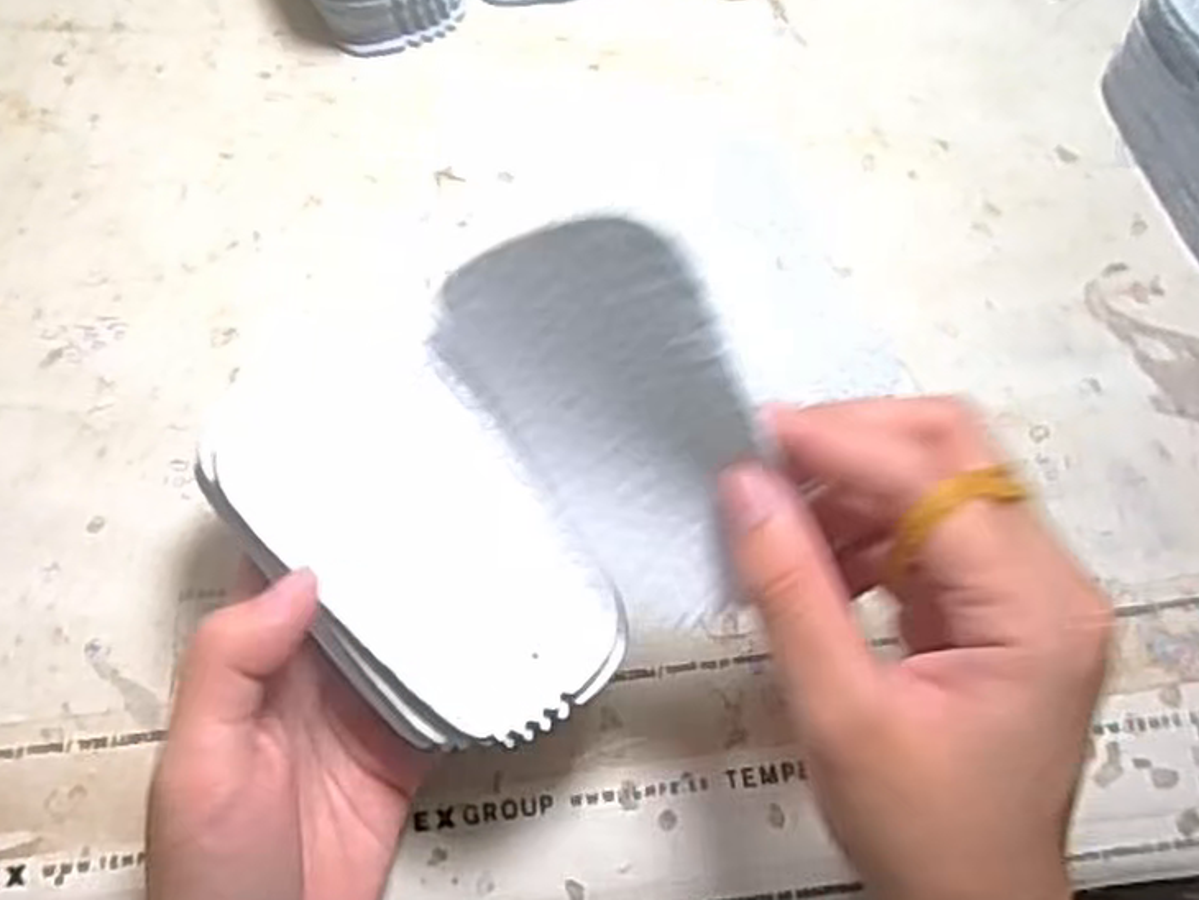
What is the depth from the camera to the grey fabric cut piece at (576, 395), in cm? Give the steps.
Edge pixels: (471, 259), (733, 600)
Real span across the view ≈ 9.7 cm
Span in pixels = √((733 - 471)² + (600 - 259)²) = 430 px
Focal length ≈ 1100 px
Depth = focal length × real span / span in pixels = 1100 × 9.7 / 430 = 24.8 cm
